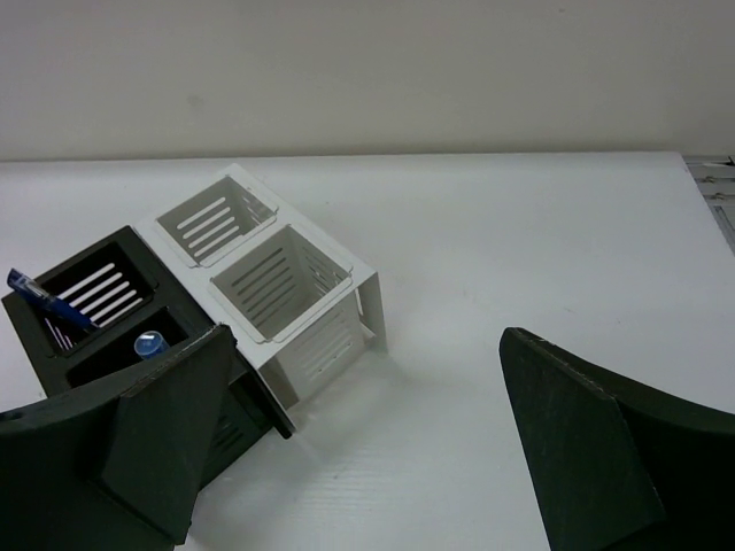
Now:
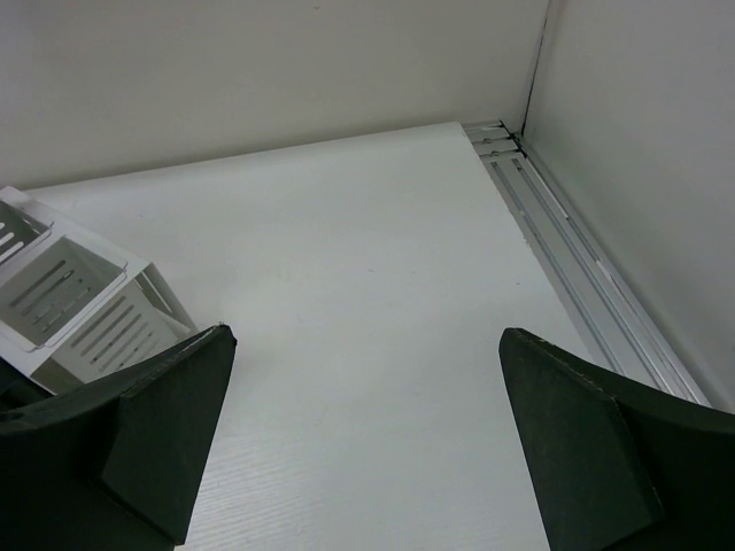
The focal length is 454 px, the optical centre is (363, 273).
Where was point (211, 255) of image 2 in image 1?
[395, 258]
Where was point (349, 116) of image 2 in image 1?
[555, 130]
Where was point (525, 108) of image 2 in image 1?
out of view
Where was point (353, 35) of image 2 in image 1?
[591, 43]
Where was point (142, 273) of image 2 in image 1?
[367, 281]
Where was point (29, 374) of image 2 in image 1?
[257, 367]
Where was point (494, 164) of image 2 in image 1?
[718, 209]
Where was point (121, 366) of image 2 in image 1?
[317, 365]
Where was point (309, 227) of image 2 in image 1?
[500, 247]
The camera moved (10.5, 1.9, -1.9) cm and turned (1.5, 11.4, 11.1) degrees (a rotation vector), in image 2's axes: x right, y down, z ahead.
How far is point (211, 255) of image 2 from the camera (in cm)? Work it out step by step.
Match in image 1: (395, 258)
Lens distortion: small
Without the rotation = (395, 258) rotated by (-1.5, -11.4, -11.1) degrees = (302, 273)
Parallax in x = 302 - 211 = 91 px
Pixels from centre = 302 - 363 = -61 px
Depth = (focal length * move right - pixels from centre * move ahead) / parallax = (454 * 10.5 - (-61) * (-1.9)) / 91 = (4767 - 115.9) / 91 = 4651.1 / 91 = 51.1 cm
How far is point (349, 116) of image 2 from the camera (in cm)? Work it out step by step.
Match in image 1: (555, 130)
Lens distortion: small
Without the rotation = (555, 130) rotated by (-1.5, -11.4, -11.1) degrees = (428, 127)
Parallax in x = 428 - 349 = 79 px
Pixels from centre = 428 - 363 = 65 px
Depth = (focal length * move right - pixels from centre * move ahead) / parallax = (454 * 10.5 - 65 * (-1.9)) / 79 = (4767 - (-123.5)) / 79 = 4890.5 / 79 = 61.9 cm
